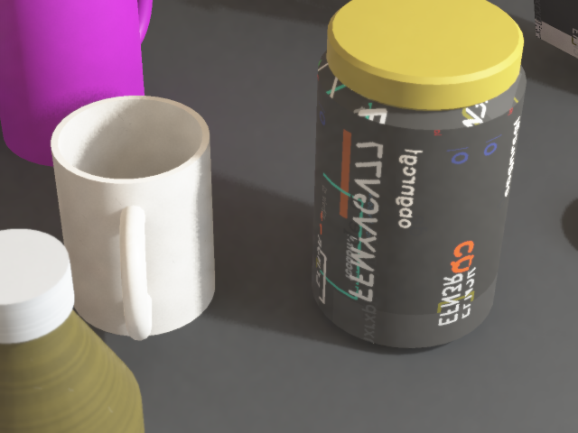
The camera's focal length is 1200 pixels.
The range from the camera to the mug near (x=136, y=213) is 48.9 cm.
In camera coordinates, the point at (x=139, y=97) has a depth of 54.0 cm.
The actual distance between the point at (x=362, y=363) and the mug near (x=136, y=213) is close to 12.1 cm.
In this image, the depth of the jar near (x=414, y=166) is roughly 46.8 cm.
